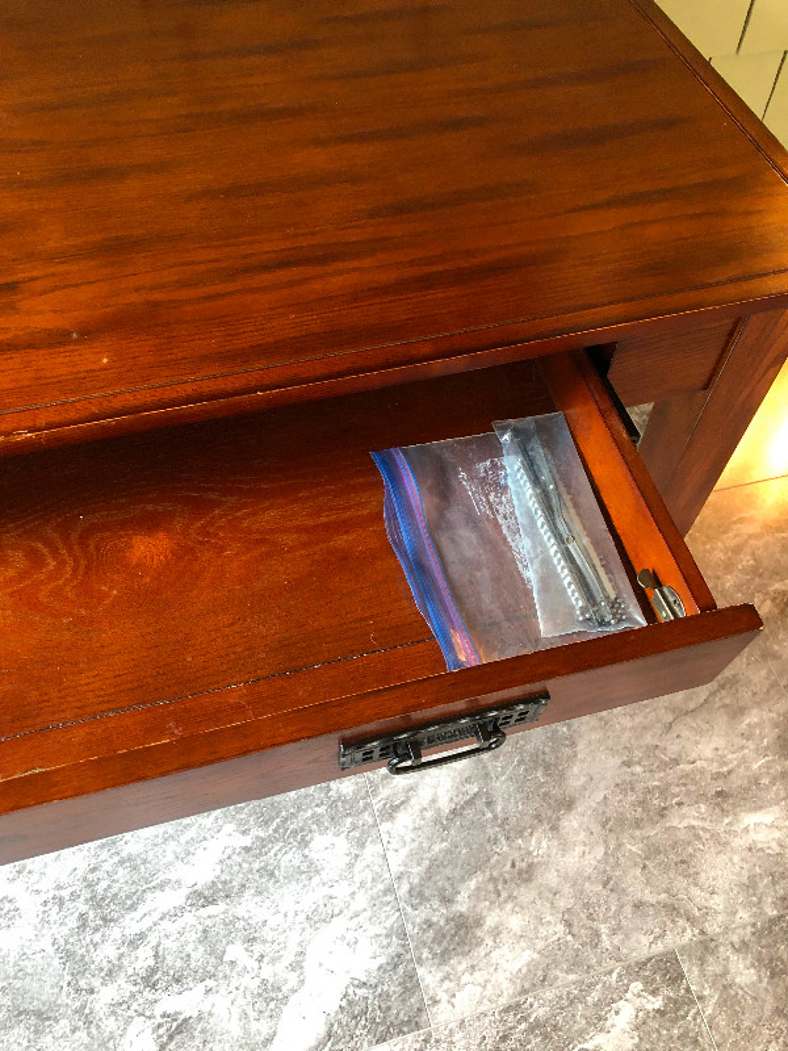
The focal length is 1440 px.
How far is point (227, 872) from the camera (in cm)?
110.7
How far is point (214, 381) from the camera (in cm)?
83.1
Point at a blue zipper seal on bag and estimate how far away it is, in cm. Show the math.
Location: (422, 560)
Endpoints: (382, 452), (461, 665)
Size in pixels = √((461 − 382)² + (665 − 452)²) = 227 px
Actual size ≈ 14.8 cm
Depth = focal length × actual size ÷ size in pixels = 1440 × 14.8 ÷ 227 = 93.9 cm
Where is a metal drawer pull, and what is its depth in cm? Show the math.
Location: (444, 735)
Endpoints: (342, 766), (544, 708)
Size in pixels = √((544 − 342)² + (766 − 708)²) = 210 px
Actual size ≈ 12.3 cm
Depth = focal length × actual size ÷ size in pixels = 1440 × 12.3 ÷ 210 = 84.3 cm
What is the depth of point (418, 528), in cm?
95.3
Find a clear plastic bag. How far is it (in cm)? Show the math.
Location: (490, 545)
Endpoints: (419, 446), (561, 640)
Size in pixels = √((561 − 419)² + (640 − 446)²) = 240 px
Actual size ≈ 15.9 cm
Depth = focal length × actual size ÷ size in pixels = 1440 × 15.9 ÷ 240 = 95.4 cm
